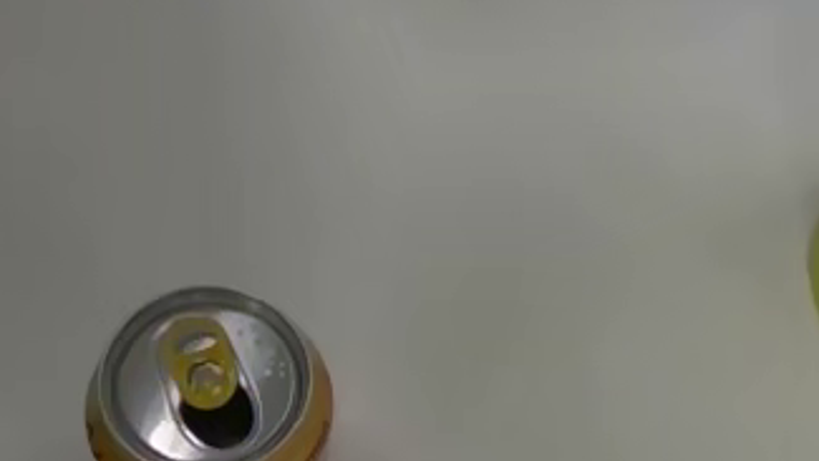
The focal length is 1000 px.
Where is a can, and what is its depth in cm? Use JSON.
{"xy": [215, 437], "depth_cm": 25.3}
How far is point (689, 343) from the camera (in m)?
0.429
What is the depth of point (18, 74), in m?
0.457
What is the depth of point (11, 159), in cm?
43.3
